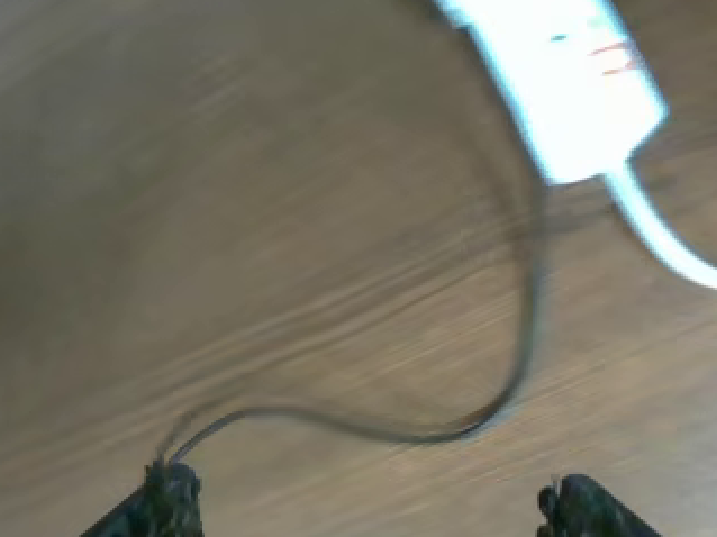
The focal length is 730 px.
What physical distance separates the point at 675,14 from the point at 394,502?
12.41 inches

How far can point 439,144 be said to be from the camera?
42.9cm

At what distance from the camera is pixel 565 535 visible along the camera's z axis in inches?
3.61

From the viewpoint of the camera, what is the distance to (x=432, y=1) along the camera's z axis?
1.446ft

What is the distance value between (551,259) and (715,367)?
0.100 m

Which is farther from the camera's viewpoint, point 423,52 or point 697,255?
point 423,52

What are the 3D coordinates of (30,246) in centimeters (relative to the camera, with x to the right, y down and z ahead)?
(-22.5, -1.6, 50.8)

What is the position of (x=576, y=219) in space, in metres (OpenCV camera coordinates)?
(0.121, -0.028, 0.401)

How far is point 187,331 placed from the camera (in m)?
0.464

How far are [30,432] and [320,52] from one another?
0.312m

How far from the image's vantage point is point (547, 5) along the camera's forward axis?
390 millimetres

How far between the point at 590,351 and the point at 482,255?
3.11 inches

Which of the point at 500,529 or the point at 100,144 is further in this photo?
the point at 100,144

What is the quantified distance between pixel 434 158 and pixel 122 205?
0.212 m

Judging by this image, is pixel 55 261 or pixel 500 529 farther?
pixel 55 261

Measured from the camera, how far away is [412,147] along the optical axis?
434 mm

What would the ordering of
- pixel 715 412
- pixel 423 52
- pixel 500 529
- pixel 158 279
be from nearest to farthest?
1. pixel 715 412
2. pixel 500 529
3. pixel 423 52
4. pixel 158 279

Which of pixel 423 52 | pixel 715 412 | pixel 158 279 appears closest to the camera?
pixel 715 412

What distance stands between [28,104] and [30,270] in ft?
0.397

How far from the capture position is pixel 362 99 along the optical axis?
17.60 inches

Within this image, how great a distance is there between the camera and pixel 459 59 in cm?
43.1

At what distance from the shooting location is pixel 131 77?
50.0cm

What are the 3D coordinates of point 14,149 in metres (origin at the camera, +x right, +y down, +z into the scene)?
(-0.244, -0.085, 0.523)
